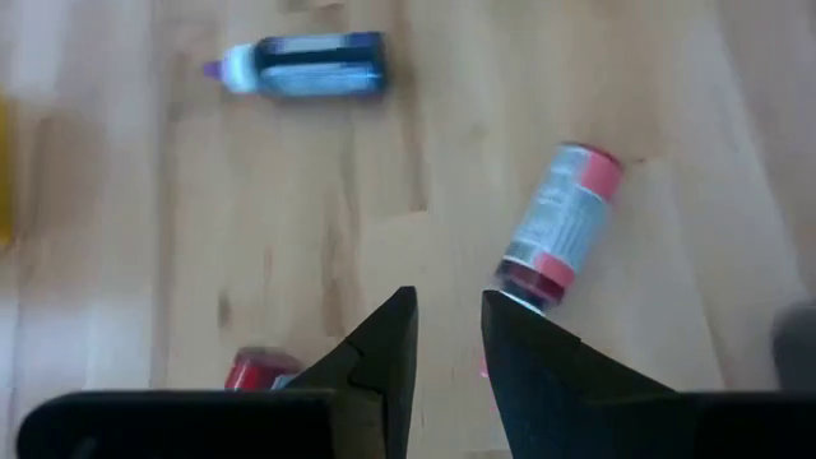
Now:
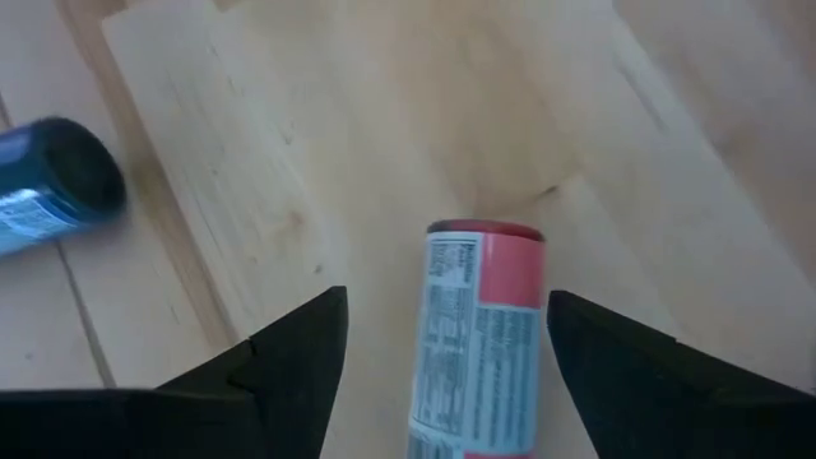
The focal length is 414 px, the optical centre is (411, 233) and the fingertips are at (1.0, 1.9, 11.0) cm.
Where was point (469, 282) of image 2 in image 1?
[573, 172]
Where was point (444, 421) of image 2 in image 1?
[535, 235]
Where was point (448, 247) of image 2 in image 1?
[566, 153]
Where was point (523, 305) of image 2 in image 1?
[598, 194]
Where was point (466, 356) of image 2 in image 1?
[559, 208]
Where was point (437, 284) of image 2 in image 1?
[554, 170]
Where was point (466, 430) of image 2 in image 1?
[548, 243]
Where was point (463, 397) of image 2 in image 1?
[551, 228]
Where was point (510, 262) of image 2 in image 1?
[597, 170]
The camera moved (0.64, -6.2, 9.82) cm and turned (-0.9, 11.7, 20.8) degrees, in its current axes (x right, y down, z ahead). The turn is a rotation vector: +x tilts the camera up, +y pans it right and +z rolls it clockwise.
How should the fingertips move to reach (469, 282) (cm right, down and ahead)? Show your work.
In image 1: (573, 172)
Lens distortion: small
With the camera's turn undone = (573, 172) rotated by (0.9, -11.7, -20.8) degrees = (452, 132)
Disparity in y = 132 - 282 = -150 px
Pixels from centre = 132 - 233 = -101 px
Depth = (focal length × move down - pixels from centre × move ahead) / disparity = (414 × (-6.2) - (-101) × 9.82) / (-150) = (-2566.8 - (-991.82)) / (-150) = -1574.98 / (-150) = 10.5 cm
Right of the camera = (x - centre x) × depth / focal length = (469 - 411) × 10.5 / 414 = 1.5 cm
Down from the camera = (y - centre y) × depth / focal length = (282 - 233) × 10.5 / 414 = 1.2 cm
Offset = (right, down, depth) - fingertips = (1.5, 1.2, 10.5) - (1.0, 1.9, 11.0) = (0.5, -0.7, -0.5) cm
Is that point where the fingertips would close? yes
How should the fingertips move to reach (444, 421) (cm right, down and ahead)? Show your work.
In image 1: (535, 235)
Lens distortion: small
With the camera's turn undone = (535, 235) rotated by (0.9, -11.7, -20.8) degrees = (441, 201)
Disparity in y = 201 - 421 = -220 px
Pixels from centre = 201 - 233 = -32 px
Depth = (focal length × move down - pixels from centre × move ahead) / disparity = (414 × (-6.2) - (-32) × 9.82) / (-220) = (-2566.8 - (-314.24)) / (-220) = -2252.56 / (-220) = 10.2 cm
Right of the camera = (x - centre x) × depth / focal length = (444 - 411) × 10.2 / 414 = 0.8 cm
Down from the camera = (y - centre y) × depth / focal length = (421 - 233) × 10.2 / 414 = 4.6 cm
Offset = (right, down, depth) - fingertips = (0.8, 4.6, 10.2) - (1.0, 1.9, 11.0) = (-0.2, 2.7, -0.8) cm
Is that point where the fingertips would close? no
